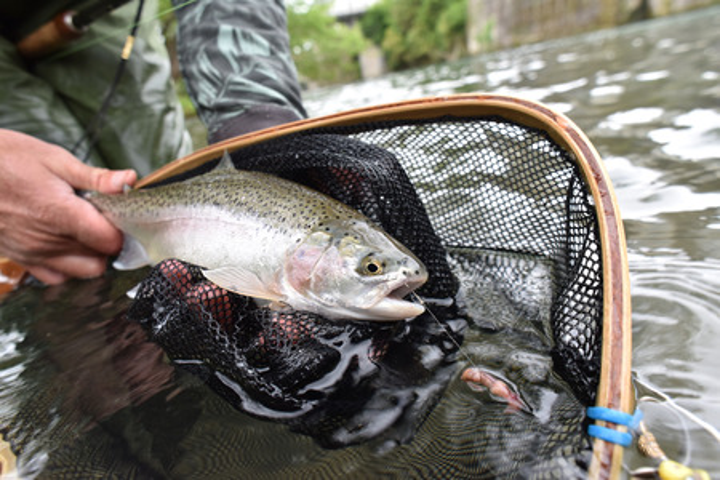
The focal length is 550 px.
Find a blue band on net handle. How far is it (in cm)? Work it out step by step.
Pixel: (615, 420)
Endpoints: (588, 415), (636, 428)
Span in pixels = √((636 − 588)² + (428 − 415)²) = 50 px
Real span ≈ 3.7 cm
Depth = focal length × real span ÷ span in pixels = 550 × 3.7 ÷ 50 = 40.7 cm
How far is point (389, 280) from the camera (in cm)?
57.6
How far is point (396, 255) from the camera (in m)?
0.583
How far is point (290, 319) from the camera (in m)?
0.597
